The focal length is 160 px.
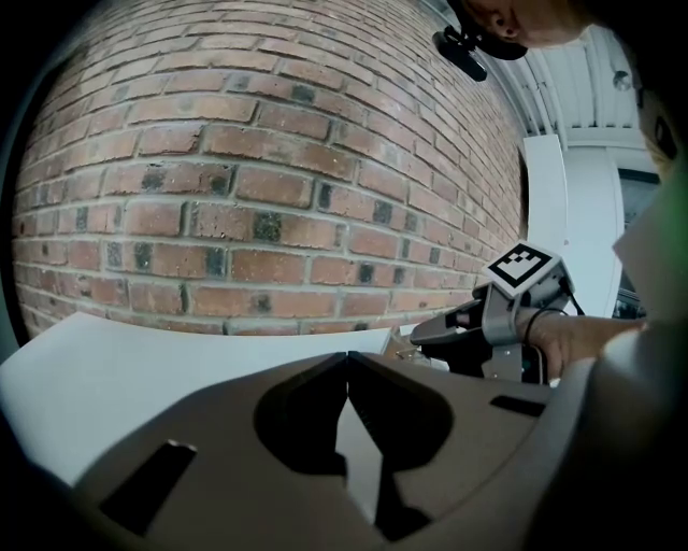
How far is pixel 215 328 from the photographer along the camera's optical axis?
21.0 cm

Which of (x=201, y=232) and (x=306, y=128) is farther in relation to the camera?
(x=306, y=128)

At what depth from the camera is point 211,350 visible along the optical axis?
17.2 centimetres

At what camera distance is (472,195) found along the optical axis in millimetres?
417

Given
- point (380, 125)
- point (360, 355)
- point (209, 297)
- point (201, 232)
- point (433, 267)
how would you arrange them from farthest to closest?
point (433, 267) → point (380, 125) → point (209, 297) → point (201, 232) → point (360, 355)

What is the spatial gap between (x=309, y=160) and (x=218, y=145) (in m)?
0.137

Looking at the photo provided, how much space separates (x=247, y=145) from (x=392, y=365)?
0.302 metres

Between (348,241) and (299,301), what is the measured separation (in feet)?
0.434

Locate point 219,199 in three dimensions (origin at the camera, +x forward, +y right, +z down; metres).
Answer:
(0.180, -0.174, -0.103)

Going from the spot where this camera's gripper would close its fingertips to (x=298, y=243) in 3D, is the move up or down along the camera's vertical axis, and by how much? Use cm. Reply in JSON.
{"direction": "up", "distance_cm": 10.0}

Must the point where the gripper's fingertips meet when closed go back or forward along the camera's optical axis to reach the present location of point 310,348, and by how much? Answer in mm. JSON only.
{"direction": "forward", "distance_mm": 124}

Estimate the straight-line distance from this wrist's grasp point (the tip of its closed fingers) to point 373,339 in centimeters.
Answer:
19.7

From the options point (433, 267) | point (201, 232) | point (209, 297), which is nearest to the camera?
point (201, 232)

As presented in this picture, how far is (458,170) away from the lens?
36.6cm

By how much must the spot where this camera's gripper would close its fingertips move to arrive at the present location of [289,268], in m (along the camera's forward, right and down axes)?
(0.134, -0.095, -0.062)

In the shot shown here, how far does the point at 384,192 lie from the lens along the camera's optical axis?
28.5 cm

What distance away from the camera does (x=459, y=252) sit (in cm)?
43.2

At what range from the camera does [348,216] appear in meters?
0.267

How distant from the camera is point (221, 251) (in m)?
0.197

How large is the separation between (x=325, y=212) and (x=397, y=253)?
17.0 cm

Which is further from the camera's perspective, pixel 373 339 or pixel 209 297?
pixel 373 339

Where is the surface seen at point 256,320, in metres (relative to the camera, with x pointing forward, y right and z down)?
(0.237, -0.144, 0.074)

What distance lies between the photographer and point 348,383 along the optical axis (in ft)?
0.322

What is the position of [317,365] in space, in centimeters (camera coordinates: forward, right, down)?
(7.8, -1.5, 4.8)

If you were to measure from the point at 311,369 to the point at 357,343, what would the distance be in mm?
209

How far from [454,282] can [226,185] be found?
23.18 inches

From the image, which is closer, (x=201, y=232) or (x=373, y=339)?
(x=201, y=232)
